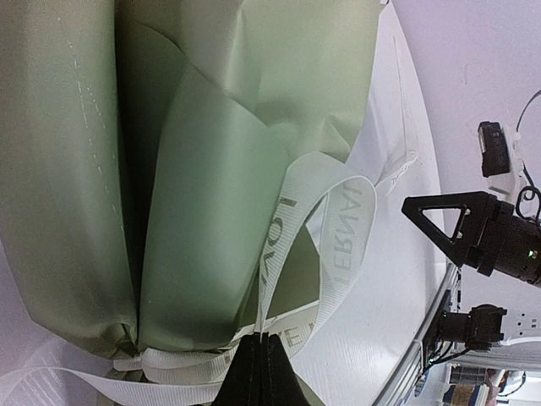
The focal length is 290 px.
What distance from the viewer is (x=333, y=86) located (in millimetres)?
116

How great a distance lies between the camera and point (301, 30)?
0.272 feet

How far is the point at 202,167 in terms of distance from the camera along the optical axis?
68 millimetres

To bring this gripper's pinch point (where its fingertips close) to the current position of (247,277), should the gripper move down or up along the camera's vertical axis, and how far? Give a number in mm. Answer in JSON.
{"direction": "up", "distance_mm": 26}

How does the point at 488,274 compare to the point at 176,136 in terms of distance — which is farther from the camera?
the point at 488,274

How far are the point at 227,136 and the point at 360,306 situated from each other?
0.28 m

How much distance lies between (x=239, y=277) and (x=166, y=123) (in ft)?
0.17

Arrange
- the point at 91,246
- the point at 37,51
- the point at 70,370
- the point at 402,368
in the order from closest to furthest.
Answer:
the point at 37,51
the point at 91,246
the point at 70,370
the point at 402,368

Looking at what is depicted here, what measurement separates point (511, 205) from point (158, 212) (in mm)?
263

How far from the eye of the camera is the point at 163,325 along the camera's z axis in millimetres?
83

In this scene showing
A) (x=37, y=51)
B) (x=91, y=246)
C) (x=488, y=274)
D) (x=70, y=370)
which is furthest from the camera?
(x=488, y=274)

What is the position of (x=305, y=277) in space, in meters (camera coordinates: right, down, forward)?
(0.018, 0.034, 0.118)

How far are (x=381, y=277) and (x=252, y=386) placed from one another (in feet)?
1.00

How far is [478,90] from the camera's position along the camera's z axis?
1.530 ft

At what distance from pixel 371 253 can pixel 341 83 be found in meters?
0.24

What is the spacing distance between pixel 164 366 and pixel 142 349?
1.0 cm

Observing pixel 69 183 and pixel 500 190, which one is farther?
pixel 500 190

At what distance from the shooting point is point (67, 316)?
74 mm

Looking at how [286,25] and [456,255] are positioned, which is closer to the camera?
[286,25]

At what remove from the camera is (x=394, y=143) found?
0.38 m

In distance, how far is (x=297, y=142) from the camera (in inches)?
4.74

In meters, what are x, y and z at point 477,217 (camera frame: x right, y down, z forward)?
(0.179, 0.017, 0.195)

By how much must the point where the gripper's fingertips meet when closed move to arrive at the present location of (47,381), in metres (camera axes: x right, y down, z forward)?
(-0.107, 0.039, 0.001)

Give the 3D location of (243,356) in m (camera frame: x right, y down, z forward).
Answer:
(-0.006, 0.046, 0.075)

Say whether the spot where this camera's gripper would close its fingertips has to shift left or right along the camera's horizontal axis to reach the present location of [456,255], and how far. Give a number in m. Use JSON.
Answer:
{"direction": "right", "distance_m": 0.164}

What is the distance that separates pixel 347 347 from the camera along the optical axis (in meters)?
0.27

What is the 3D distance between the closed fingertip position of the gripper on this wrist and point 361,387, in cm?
29.6
